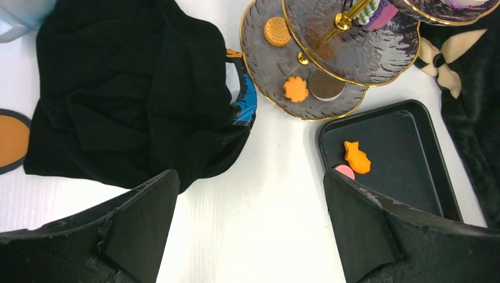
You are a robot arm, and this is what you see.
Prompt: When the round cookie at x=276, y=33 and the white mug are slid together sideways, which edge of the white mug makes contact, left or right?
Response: right

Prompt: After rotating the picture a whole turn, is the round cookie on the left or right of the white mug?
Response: right

